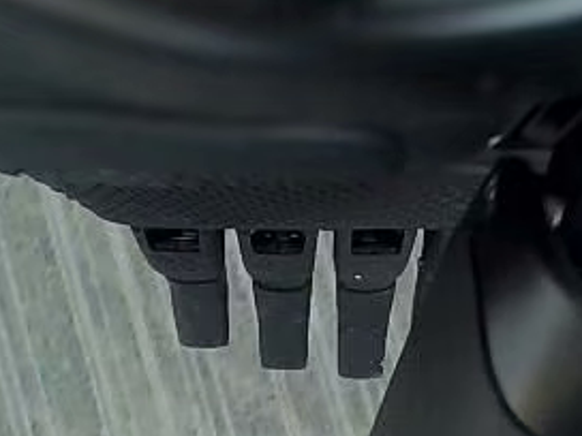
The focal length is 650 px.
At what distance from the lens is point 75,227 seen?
630mm

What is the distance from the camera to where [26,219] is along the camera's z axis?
2.076 ft

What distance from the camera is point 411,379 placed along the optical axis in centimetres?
7.3

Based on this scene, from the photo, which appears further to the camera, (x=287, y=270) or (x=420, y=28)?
(x=287, y=270)

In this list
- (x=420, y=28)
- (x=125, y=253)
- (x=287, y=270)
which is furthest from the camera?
(x=125, y=253)

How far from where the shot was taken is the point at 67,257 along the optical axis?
621 mm

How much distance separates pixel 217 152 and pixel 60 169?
0.055 ft

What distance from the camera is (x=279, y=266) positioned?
0.132m

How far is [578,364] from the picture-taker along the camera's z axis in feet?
0.188

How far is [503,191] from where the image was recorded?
0.066 m

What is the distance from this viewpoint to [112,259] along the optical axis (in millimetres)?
620

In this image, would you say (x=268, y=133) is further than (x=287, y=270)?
No

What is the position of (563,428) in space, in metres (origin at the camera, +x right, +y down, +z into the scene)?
(0.026, 0.020, 0.058)

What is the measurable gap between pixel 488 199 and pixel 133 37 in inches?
1.44

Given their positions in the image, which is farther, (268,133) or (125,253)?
(125,253)

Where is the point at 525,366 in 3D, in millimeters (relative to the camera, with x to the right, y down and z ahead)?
(23, 14, 60)

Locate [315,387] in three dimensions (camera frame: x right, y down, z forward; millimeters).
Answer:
(22, 155, 576)

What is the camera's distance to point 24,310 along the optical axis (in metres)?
0.606

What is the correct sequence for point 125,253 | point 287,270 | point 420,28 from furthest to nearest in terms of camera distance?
1. point 125,253
2. point 287,270
3. point 420,28

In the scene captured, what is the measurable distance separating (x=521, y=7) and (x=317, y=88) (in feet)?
0.055

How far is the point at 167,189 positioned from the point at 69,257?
0.569m

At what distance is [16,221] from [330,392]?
0.331 metres

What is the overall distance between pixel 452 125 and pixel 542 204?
0.042 feet
